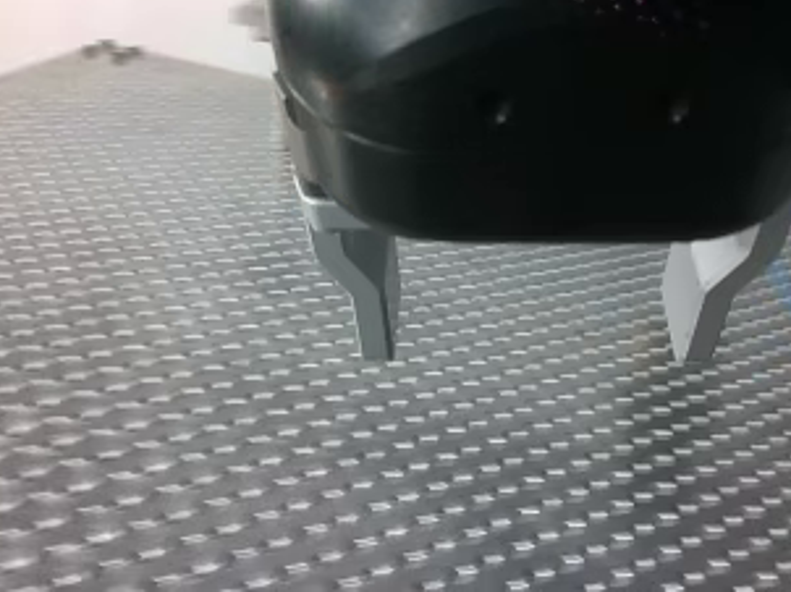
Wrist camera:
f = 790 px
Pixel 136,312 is 0.000 meters above the table.
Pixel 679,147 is 0.216 meters above the table.
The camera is 0.239 meters above the table.
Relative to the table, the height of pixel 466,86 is 0.219 meters.
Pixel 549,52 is 0.224 meters above the table.
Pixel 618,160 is 0.213 meters above the table.
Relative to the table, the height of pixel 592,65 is 0.223 meters.
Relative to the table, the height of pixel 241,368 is 0.000 meters.
